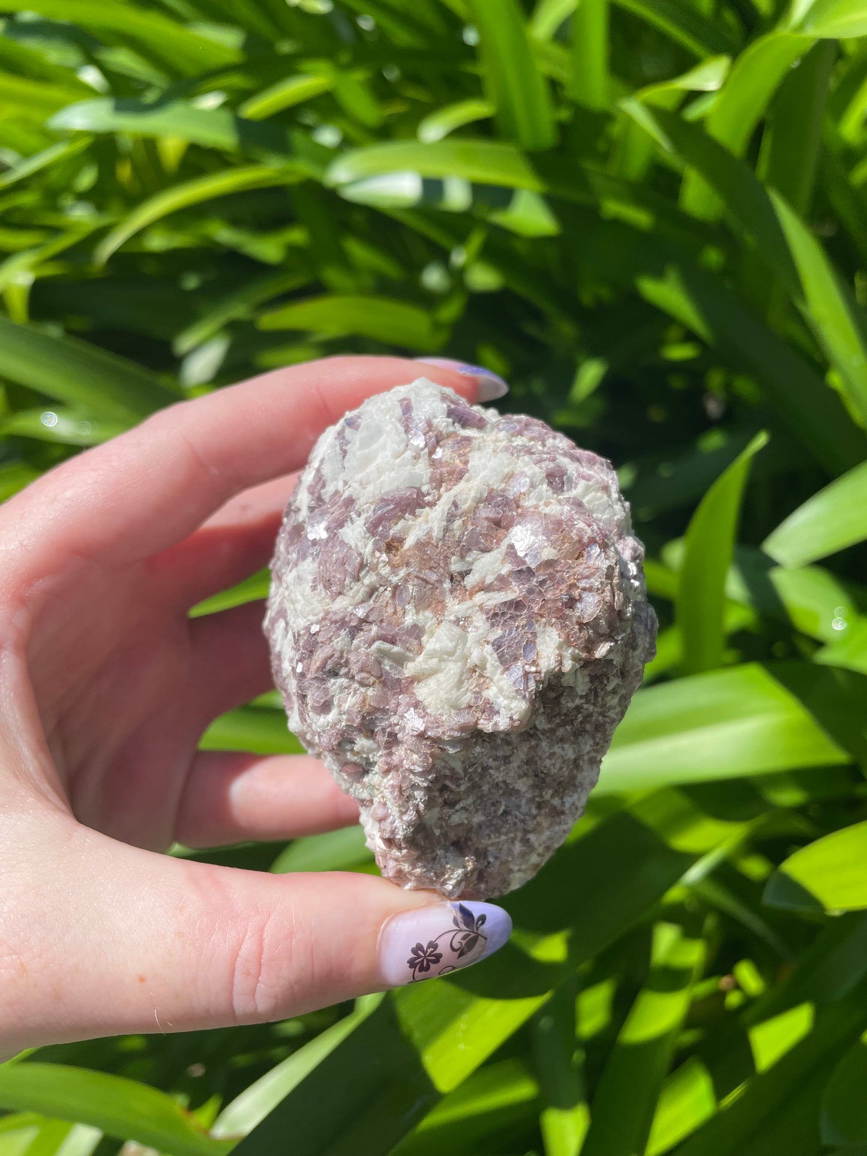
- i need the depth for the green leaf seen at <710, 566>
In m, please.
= 0.312
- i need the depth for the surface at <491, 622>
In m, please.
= 0.237
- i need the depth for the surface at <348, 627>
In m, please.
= 0.243
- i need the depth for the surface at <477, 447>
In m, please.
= 0.249
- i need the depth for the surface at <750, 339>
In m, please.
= 0.347
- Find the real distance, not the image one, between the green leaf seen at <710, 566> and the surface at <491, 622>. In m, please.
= 0.097
